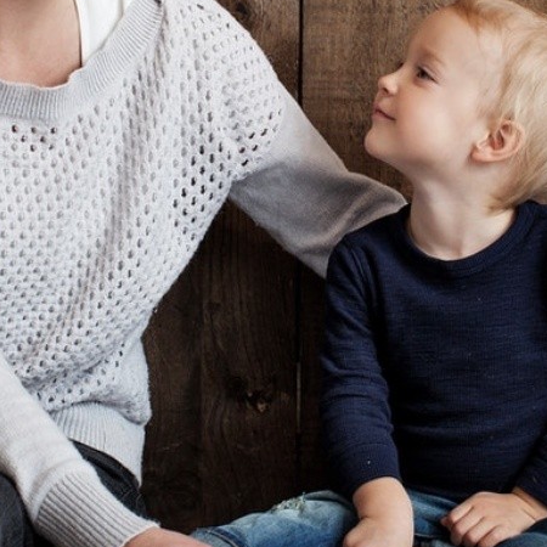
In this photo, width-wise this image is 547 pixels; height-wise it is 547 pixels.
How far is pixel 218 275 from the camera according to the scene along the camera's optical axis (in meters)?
1.74

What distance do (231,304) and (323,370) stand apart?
0.63ft

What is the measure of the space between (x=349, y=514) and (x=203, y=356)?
0.30 meters

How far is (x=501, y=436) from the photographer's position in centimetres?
156

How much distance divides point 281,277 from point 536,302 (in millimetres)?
318

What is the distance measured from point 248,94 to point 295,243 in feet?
0.60

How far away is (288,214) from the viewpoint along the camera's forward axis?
1657 mm

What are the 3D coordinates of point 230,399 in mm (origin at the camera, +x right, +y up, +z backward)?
(-49, -145, -1742)

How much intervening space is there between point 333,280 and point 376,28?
31cm

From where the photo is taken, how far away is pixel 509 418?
1558mm

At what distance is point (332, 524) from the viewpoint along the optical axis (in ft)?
5.02

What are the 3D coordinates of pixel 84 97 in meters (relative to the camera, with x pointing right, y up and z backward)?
(-0.19, 0.18, -1.53)

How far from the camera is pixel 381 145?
155 cm

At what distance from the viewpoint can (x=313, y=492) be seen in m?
1.62

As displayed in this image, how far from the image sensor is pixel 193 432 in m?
1.75

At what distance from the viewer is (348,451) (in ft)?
5.04

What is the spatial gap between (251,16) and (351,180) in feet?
0.77

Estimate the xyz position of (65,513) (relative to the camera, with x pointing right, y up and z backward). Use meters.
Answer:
(-0.17, -0.20, -1.26)
